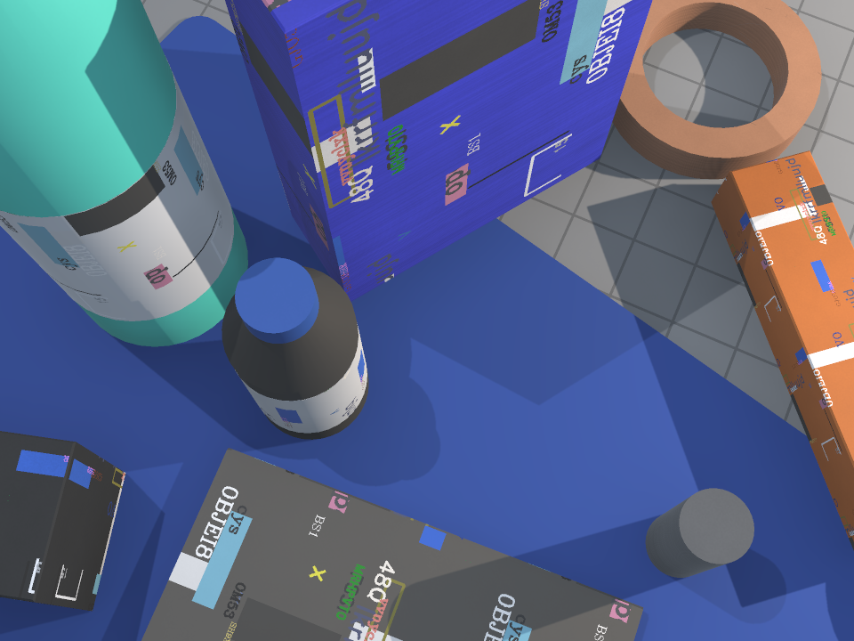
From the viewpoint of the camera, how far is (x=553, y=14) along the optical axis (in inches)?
14.73

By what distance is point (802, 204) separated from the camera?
1.611ft

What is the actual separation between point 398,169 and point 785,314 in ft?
0.66

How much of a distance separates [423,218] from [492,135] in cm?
5.7

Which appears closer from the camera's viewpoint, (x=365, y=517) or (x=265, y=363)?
(x=265, y=363)

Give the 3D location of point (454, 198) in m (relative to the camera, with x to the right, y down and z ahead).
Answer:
(0.013, -0.057, 0.472)

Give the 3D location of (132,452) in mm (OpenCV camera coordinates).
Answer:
(-142, 64, 490)

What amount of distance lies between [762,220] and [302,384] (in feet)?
0.78

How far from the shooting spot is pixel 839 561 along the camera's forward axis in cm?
47.3

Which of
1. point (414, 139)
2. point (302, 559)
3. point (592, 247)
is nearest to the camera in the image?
point (414, 139)

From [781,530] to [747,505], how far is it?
1.9cm

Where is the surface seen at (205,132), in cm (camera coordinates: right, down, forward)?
(-11.9, -10.1, 54.6)

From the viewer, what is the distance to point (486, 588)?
1.508 feet

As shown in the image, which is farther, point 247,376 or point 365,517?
point 365,517

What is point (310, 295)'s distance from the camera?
37.9 cm

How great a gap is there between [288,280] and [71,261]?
0.296ft

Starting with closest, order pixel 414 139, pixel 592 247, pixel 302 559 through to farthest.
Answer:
pixel 414 139 → pixel 302 559 → pixel 592 247

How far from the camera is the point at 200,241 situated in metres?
0.44

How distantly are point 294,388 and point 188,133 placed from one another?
4.24 inches

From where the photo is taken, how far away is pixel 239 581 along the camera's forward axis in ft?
1.51

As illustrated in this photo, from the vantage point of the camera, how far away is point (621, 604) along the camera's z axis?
18.01 inches

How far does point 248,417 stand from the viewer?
49.6 cm
